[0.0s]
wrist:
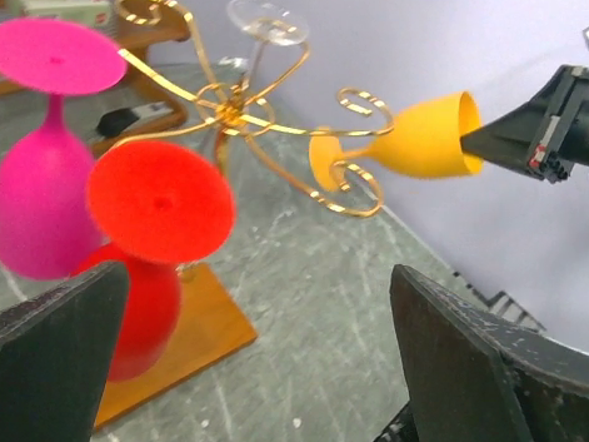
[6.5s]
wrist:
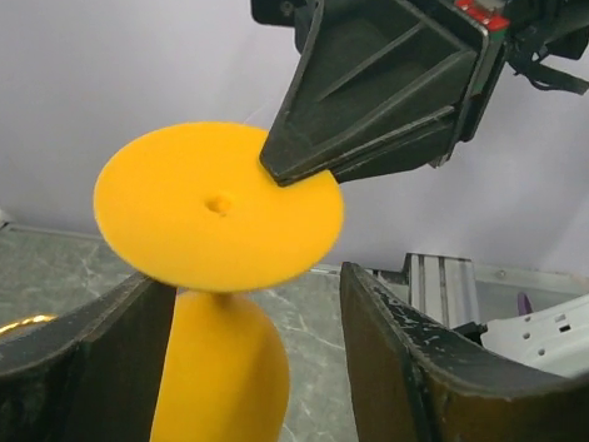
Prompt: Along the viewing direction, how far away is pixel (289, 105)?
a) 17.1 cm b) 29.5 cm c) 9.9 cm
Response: a) 17.1 cm

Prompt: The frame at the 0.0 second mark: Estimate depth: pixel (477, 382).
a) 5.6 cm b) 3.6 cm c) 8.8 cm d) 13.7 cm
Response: c) 8.8 cm

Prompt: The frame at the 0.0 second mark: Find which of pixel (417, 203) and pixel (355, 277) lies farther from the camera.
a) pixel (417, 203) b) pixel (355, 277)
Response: a) pixel (417, 203)

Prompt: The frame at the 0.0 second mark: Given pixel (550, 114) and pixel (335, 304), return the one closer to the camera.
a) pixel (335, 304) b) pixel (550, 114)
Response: b) pixel (550, 114)

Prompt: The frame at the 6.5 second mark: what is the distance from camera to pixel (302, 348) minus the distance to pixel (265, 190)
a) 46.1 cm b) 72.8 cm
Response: a) 46.1 cm

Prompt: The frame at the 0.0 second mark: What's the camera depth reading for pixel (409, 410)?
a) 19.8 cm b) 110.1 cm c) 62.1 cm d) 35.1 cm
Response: c) 62.1 cm

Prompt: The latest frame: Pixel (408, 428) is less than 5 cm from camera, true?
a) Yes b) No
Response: b) No

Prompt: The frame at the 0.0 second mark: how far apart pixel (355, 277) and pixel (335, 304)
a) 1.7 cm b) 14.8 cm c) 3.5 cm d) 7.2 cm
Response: d) 7.2 cm

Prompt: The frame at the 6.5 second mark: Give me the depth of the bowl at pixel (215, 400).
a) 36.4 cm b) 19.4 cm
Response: b) 19.4 cm

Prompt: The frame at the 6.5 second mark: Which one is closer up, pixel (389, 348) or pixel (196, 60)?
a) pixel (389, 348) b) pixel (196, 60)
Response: a) pixel (389, 348)

